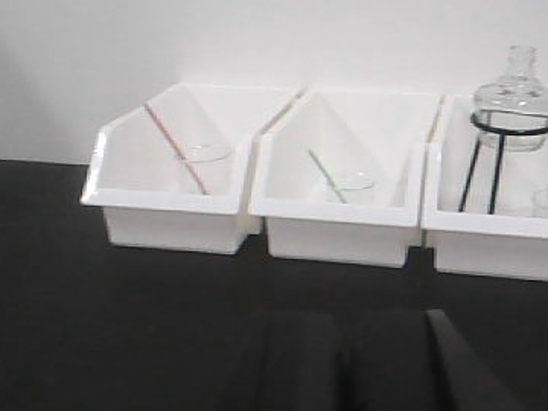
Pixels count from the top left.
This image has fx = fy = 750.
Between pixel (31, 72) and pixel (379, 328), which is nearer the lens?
pixel (379, 328)
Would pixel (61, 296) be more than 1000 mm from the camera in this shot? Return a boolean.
false
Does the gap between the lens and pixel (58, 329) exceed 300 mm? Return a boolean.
true
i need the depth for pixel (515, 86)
656 mm
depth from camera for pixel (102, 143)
735 mm
